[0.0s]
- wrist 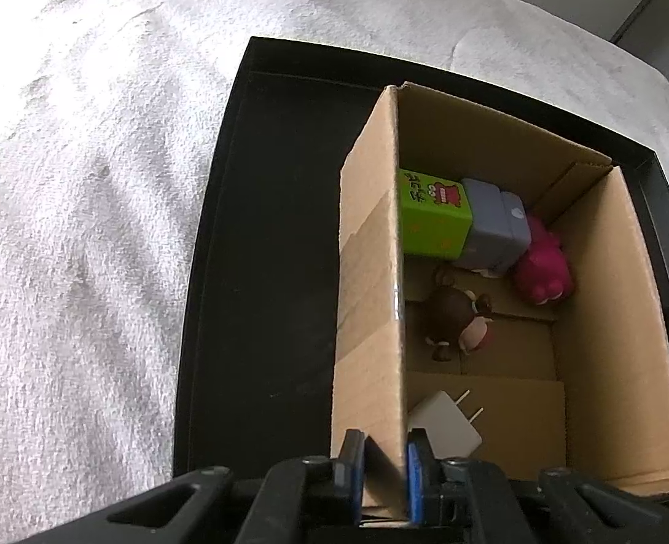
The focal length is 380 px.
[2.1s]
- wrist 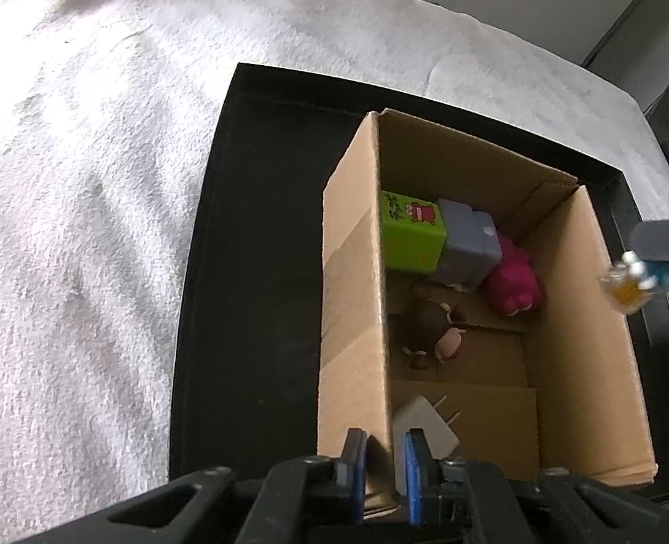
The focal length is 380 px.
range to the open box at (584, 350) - 21 centimetres
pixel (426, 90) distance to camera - 37 centimetres
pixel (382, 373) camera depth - 14 centimetres
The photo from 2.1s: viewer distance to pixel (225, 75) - 33 centimetres
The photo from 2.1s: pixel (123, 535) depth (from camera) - 5 centimetres
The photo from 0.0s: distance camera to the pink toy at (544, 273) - 21 centimetres
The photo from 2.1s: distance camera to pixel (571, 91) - 46 centimetres
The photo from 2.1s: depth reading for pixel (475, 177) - 24 centimetres
